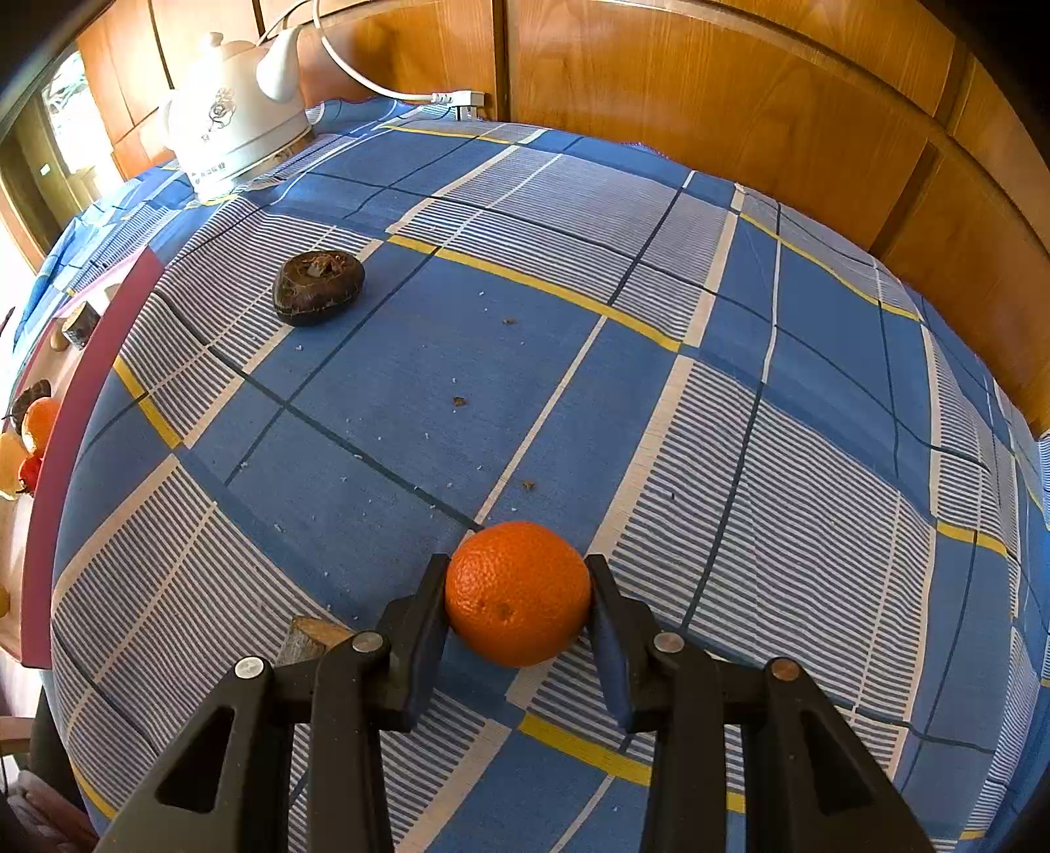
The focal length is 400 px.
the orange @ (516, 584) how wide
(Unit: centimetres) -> 3.6 cm.
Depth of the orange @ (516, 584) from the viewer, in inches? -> 3.5 in.
